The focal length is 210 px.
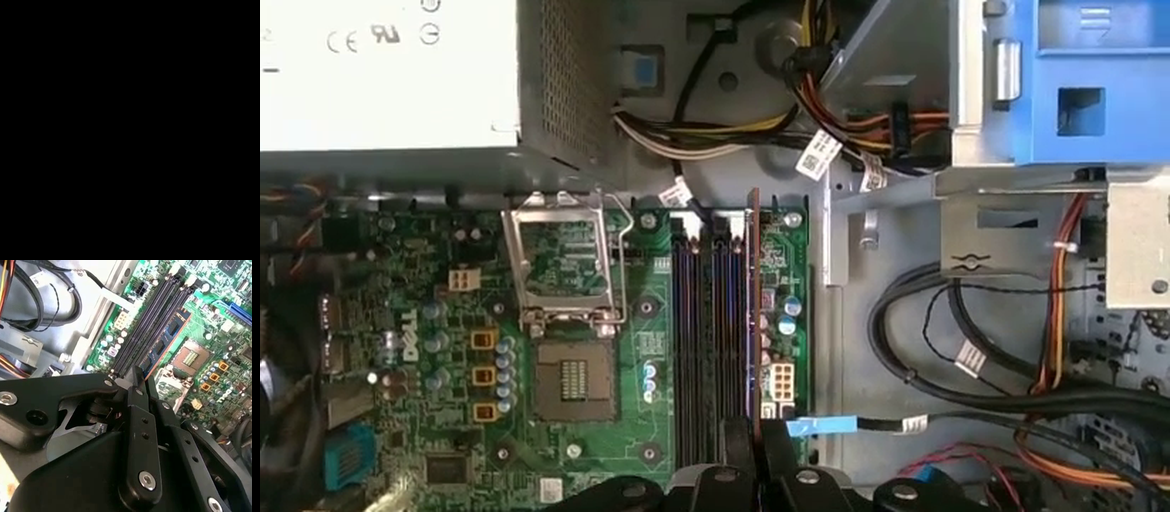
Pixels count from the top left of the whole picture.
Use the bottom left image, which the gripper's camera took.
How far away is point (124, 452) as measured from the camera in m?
0.073

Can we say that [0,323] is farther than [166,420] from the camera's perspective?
Yes

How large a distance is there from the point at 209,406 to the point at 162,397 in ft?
0.253

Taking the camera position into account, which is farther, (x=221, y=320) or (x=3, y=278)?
(x=221, y=320)

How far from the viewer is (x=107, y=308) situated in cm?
25.6

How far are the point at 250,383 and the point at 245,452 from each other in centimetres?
10.4

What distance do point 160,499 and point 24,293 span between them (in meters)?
0.267

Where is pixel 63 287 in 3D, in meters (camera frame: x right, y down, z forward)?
(-0.074, -0.118, 0.249)

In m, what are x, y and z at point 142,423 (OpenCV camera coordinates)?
(0.007, 0.016, 0.088)

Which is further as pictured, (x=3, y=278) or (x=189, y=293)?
(x=189, y=293)

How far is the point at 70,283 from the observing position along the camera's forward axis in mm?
232

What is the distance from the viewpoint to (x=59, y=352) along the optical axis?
0.944 feet

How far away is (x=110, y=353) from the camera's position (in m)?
0.267

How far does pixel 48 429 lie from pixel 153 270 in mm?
220

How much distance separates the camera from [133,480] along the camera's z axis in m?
0.060

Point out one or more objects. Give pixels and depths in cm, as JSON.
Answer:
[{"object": "thin dark ram stick", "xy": [165, 338], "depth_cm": 14.7}]

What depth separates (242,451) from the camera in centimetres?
25.5

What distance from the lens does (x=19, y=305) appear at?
9.95 inches
